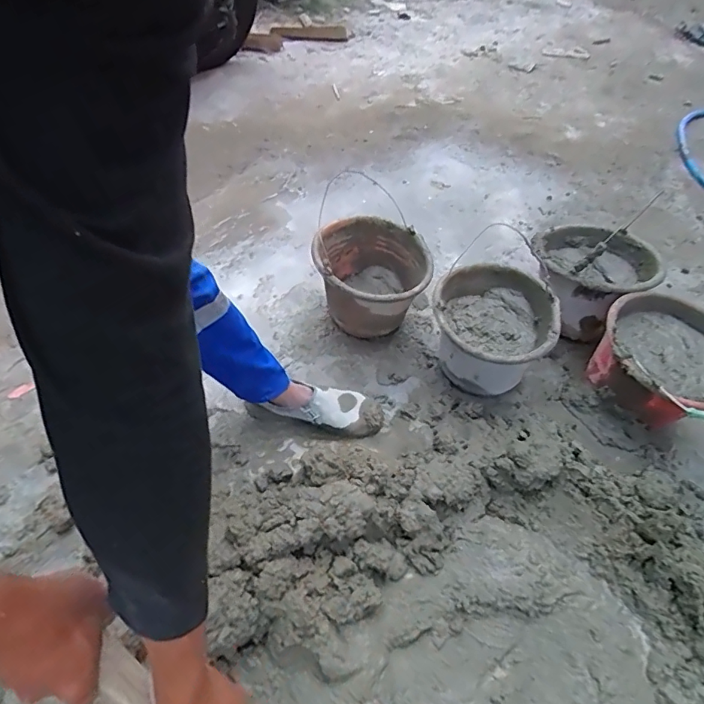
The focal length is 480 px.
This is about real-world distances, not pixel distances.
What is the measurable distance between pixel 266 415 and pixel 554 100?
2.146 meters

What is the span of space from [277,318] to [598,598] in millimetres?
914

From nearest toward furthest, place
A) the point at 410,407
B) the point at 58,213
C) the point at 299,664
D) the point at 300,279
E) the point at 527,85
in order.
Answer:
the point at 58,213
the point at 299,664
the point at 410,407
the point at 300,279
the point at 527,85

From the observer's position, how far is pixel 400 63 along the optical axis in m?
2.412

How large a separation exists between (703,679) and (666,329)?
65.8 centimetres

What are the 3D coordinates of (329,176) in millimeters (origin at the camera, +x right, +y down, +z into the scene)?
(-78, -620, 1693)

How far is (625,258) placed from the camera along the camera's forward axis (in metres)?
1.218

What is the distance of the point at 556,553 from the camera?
864 mm

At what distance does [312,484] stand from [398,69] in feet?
7.405

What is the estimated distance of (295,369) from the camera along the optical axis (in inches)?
44.93

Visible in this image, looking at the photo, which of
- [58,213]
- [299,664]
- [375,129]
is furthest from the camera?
[375,129]

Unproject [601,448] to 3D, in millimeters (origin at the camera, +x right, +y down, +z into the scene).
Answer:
(545, 209, 1029)

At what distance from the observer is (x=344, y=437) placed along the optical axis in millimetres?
1004

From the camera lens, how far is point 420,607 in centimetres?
81.0

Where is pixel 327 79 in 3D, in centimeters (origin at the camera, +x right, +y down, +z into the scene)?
(-11.3, -129.2, 227.3)

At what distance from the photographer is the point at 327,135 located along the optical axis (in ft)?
6.123

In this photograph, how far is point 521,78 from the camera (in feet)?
7.767

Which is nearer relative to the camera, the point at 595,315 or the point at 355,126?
the point at 595,315

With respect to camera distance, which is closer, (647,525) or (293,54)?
(647,525)

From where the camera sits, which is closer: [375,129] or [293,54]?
[375,129]

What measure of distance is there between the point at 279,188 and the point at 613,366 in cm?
121.0

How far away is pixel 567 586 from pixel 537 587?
0.185 feet

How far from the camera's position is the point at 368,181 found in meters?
1.662
